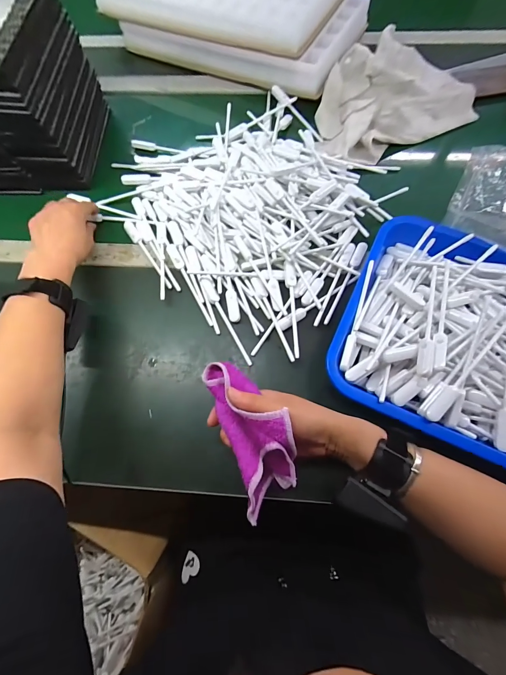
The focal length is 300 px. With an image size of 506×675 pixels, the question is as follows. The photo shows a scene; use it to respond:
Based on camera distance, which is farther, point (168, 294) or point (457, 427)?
point (168, 294)

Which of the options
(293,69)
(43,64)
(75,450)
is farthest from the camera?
(293,69)

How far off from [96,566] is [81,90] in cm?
87.8

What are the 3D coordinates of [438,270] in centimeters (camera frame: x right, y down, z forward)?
(23.3, -8.4, 38.5)

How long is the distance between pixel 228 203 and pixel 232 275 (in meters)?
0.115

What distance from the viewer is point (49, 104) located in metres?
0.424

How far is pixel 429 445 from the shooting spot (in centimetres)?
32.5

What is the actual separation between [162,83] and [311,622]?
0.883 m

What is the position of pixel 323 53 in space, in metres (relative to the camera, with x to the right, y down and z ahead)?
(0.122, -0.487, 0.531)

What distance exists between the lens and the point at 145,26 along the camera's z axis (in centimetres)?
58.9

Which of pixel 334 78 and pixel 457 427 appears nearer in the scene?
pixel 457 427

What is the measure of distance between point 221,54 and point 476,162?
0.483 meters

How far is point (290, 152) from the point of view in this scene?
492mm

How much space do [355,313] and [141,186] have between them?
15.40 inches

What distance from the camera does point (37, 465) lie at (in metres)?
0.240

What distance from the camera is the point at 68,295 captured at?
1.181 feet

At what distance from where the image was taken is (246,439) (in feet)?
1.014

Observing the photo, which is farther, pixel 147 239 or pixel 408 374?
pixel 147 239

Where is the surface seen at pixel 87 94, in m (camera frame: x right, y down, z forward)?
(-0.274, -0.401, 0.509)

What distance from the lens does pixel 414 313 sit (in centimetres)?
37.2

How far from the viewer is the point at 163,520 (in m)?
0.487

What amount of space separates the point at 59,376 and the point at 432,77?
0.784m

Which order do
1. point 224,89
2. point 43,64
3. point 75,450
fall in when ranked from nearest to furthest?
point 75,450 → point 43,64 → point 224,89
